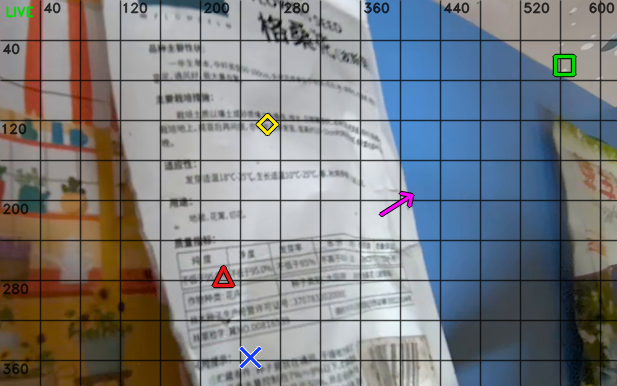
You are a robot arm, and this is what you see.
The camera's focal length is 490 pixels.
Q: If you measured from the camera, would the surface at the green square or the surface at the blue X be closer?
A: surface at the blue X
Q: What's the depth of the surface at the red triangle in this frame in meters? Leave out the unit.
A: 0.119
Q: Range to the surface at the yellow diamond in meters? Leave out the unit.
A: 0.138
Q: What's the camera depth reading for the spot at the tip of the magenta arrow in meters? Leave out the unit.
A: 0.192
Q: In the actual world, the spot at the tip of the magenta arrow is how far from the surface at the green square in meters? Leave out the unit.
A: 0.485
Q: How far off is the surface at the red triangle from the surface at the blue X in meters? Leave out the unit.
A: 0.020
